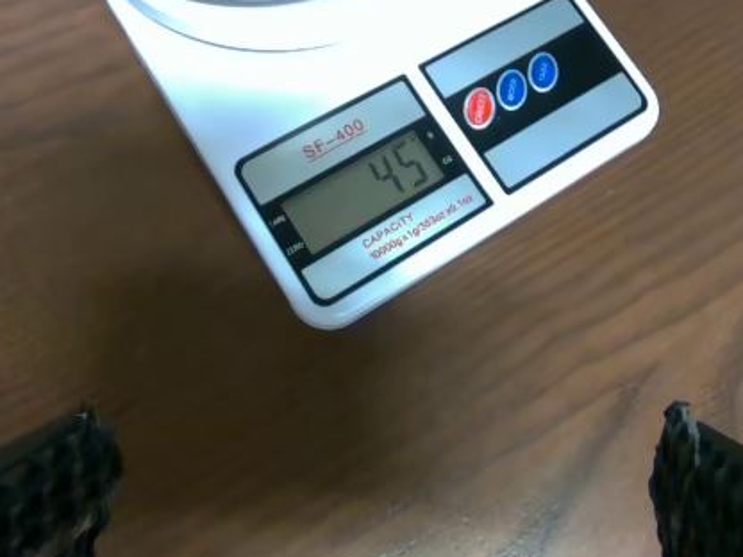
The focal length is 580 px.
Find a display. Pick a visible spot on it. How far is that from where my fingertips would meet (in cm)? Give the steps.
Where the fingertips would meet: pixel (384, 452), depth ~ 9.5 cm
Display: pixel (388, 175), depth ~ 19.1 cm
Forward = object depth - fingertip depth = 19.1 - 9.5 = 9.6 cm
Right of the fingertips ~ 0.0 cm
Down from the fingertips ~ -5.7 cm
Distance = sqrt(forward**2 + right**2 + down**2) = sqrt(9.6**2 + 0.0**2 + (-5.7)**2) = 11.2 cm
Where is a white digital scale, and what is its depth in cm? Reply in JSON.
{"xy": [399, 104], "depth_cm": 19.7}
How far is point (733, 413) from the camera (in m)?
0.188
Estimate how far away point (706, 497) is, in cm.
8.5
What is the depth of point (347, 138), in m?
0.192
